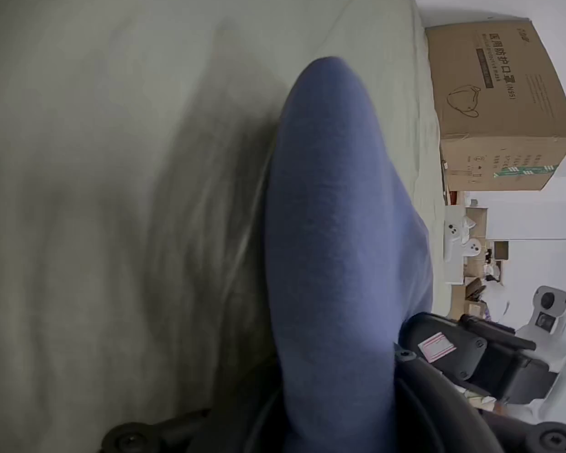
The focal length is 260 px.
Can you tell how far the spot at pixel x=561, y=159 is from the camera?
A: 92.4 centimetres B: 51.2 centimetres C: 28.4 centimetres D: 15.7 centimetres
=> B
Estimate how far from the lens the spot at pixel x=516, y=150 is.
A: 58.8 centimetres B: 36.2 centimetres C: 22.3 centimetres D: 95.5 centimetres
=> A
Depth of the spot at pixel x=539, y=144 from the viewer?
A: 145.2 centimetres B: 85.4 centimetres C: 246.9 centimetres D: 50.3 centimetres
=> D
